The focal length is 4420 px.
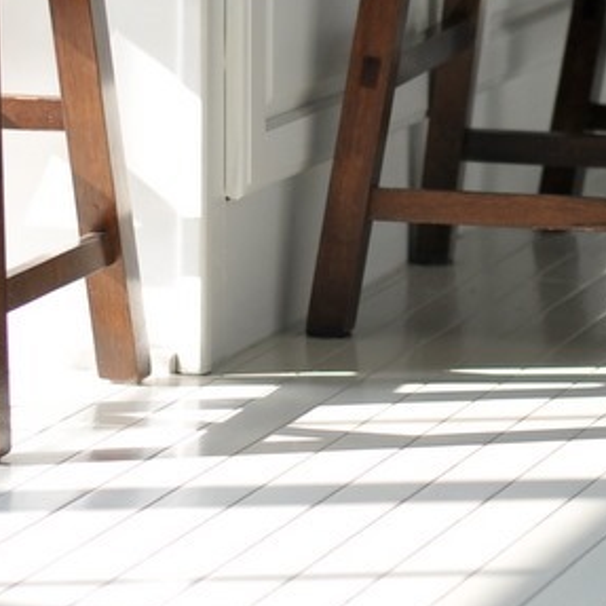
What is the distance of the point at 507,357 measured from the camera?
5.01 meters

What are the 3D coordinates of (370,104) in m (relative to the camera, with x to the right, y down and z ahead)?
(0.08, -0.23, 5.04)

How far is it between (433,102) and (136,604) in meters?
2.02

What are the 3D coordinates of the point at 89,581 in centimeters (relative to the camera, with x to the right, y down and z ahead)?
(-18, 24, 374)

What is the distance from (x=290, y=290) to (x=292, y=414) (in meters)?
0.66

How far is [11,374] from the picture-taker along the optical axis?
16.1 ft

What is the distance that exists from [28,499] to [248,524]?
0.24 metres

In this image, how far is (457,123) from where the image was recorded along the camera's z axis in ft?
18.3

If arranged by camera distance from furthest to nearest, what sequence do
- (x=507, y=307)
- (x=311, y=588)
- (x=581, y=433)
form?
(x=507, y=307), (x=581, y=433), (x=311, y=588)

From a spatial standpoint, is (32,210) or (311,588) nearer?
(311,588)

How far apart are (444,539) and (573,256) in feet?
6.45

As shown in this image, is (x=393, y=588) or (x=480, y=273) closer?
(x=393, y=588)

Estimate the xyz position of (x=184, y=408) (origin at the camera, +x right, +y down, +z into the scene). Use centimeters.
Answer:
(-12, 11, 465)

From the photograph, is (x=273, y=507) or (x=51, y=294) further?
(x=51, y=294)

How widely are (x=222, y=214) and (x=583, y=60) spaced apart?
3.66ft

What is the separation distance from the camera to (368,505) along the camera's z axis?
13.4 ft

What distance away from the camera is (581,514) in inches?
159

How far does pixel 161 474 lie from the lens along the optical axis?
4252mm

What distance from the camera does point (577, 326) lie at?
5240mm

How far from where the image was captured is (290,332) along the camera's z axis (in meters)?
5.19

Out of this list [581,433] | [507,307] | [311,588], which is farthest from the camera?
[507,307]

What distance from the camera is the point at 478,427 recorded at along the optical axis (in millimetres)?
4536

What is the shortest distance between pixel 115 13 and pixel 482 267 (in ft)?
3.58
